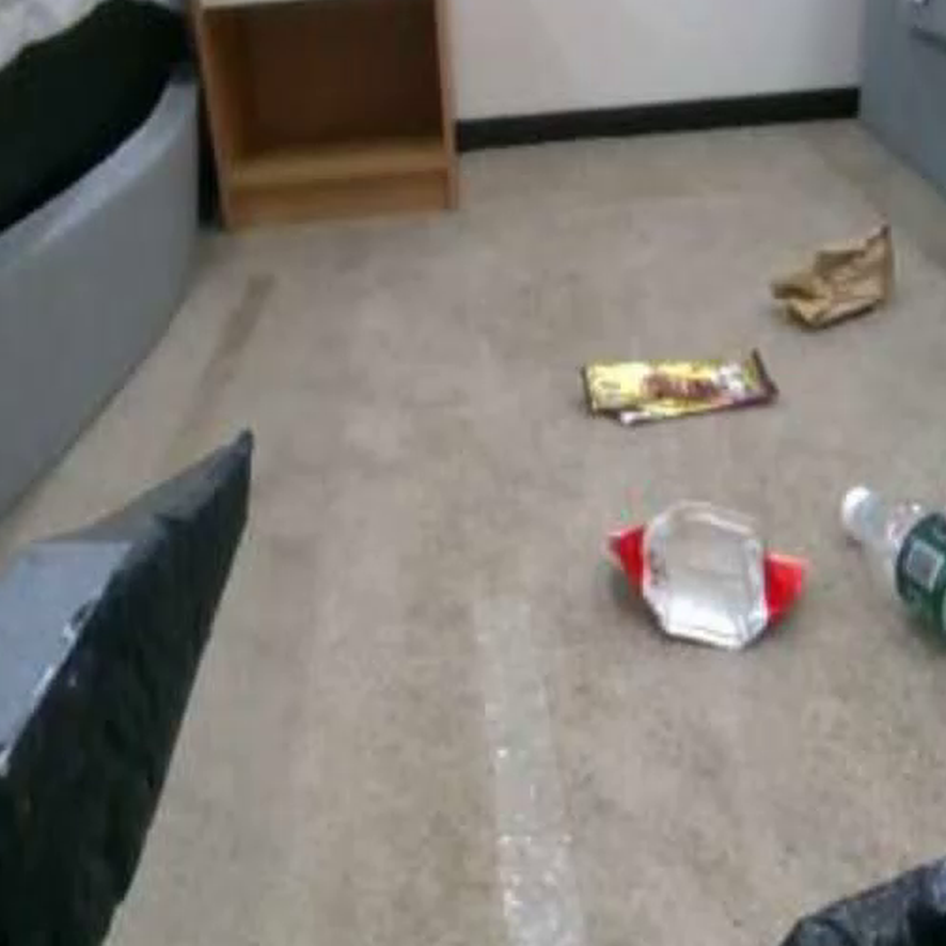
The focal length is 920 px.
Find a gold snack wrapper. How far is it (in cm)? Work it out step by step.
Pixel: (640, 394)
Opposite edges: (586, 396), (772, 381)
Size in pixels = sqrt((772 - 586)**2 + (396 - 381)**2) = 187 px
Actual size ~ 20.9 cm
Depth = focal length * actual size / size in pixels = 920 * 20.9 / 187 = 102.8 cm
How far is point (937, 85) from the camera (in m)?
1.469
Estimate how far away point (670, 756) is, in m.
0.639
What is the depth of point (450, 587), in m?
0.792
